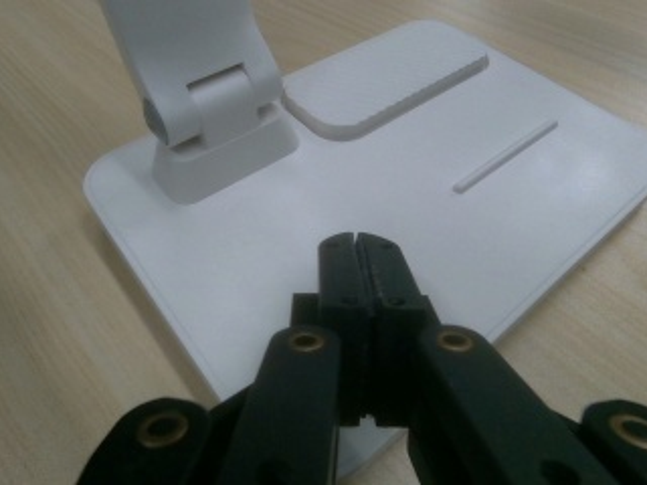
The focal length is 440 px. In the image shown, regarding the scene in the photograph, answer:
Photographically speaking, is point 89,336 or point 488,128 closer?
point 89,336

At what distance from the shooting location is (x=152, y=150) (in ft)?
0.476

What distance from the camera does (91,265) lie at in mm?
139

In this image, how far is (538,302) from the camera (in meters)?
0.120

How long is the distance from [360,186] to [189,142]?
0.054 meters

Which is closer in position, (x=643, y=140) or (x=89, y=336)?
(x=89, y=336)

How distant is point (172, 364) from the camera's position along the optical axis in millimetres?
119

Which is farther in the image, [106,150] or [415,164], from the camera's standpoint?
[106,150]

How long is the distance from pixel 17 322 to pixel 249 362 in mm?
75

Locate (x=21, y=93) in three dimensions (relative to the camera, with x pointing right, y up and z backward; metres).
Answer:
(-0.138, 0.068, -0.197)

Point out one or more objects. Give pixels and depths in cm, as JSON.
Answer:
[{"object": "hinge", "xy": [211, 122], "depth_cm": 12.2}]

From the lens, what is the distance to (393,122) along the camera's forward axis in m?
0.159

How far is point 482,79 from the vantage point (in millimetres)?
175

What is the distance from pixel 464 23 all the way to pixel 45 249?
9.20 inches

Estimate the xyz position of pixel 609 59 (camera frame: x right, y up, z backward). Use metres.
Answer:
(0.143, 0.092, -0.222)

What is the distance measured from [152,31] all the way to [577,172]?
136 mm

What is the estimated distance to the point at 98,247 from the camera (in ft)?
0.470

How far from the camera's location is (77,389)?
0.376 feet
